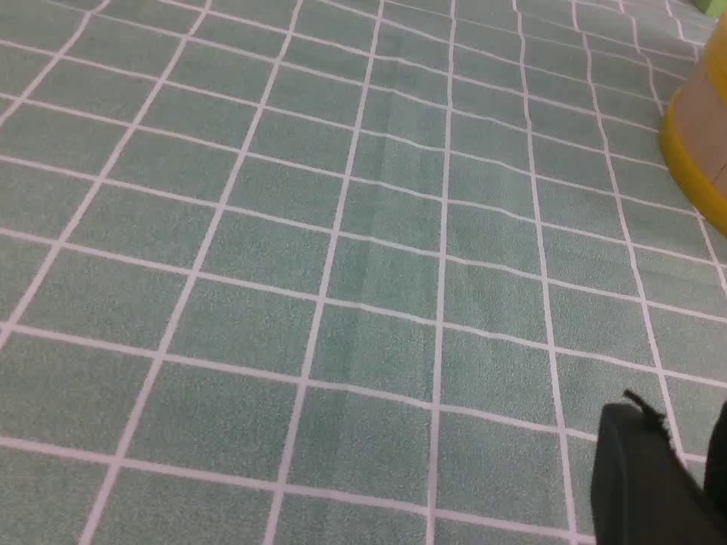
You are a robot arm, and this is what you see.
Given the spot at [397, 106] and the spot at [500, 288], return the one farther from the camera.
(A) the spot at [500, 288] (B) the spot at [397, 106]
(B)
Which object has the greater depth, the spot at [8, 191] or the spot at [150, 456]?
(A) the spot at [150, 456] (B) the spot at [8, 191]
(B)
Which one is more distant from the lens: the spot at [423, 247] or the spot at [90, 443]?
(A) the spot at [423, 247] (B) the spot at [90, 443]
(A)
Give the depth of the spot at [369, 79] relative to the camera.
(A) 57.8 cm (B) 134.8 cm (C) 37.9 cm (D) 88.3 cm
(C)
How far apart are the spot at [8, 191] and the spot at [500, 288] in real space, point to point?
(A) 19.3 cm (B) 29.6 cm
(A)
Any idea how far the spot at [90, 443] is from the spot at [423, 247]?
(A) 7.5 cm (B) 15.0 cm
(B)
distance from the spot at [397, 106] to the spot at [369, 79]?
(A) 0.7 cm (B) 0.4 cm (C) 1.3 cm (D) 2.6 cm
(D)
